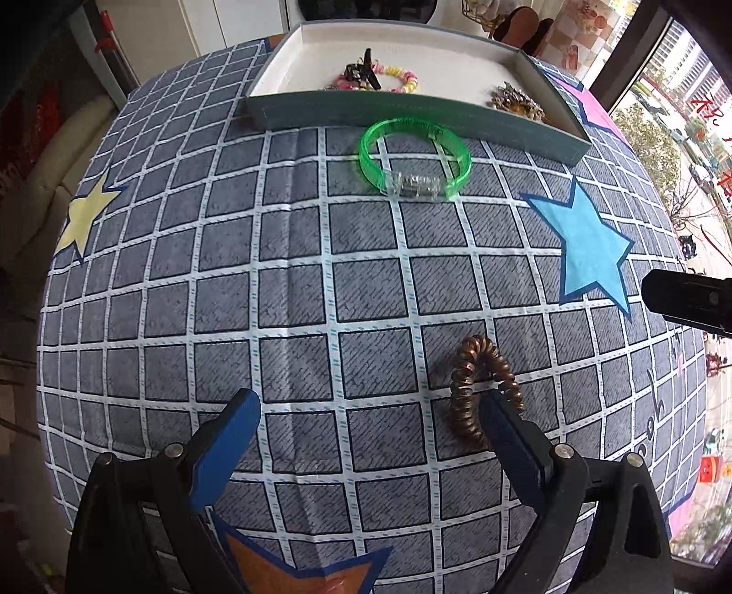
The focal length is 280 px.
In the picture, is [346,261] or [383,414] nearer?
[383,414]

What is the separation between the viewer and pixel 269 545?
113 millimetres

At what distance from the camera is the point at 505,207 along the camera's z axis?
0.170 metres

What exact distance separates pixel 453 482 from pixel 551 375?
0.282 feet

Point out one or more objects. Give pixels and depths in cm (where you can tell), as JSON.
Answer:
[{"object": "green bangle", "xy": [414, 158]}, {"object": "yellow star", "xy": [85, 215]}, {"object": "shallow tray", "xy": [412, 112], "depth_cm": 16.7}, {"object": "sofa", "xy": [55, 174]}, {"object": "brown coil hair tie", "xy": [476, 389]}, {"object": "pink-yellow bead bracelet", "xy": [403, 80]}]

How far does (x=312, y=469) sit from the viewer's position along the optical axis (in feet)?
0.415

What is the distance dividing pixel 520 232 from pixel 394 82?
0.183m

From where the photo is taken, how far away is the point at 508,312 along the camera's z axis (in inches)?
5.96

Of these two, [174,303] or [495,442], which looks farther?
[174,303]

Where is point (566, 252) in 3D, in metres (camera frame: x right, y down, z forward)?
(0.143, -0.043, 0.165)

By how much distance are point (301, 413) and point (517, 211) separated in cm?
18.8

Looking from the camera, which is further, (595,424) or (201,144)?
(201,144)

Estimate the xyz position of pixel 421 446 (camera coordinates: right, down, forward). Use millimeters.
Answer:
(27, 69, 132)

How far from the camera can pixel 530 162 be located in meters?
0.186

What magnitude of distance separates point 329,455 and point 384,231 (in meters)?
0.127

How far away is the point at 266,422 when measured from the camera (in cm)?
13.2

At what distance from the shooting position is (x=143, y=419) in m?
0.126

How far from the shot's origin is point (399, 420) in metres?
0.134
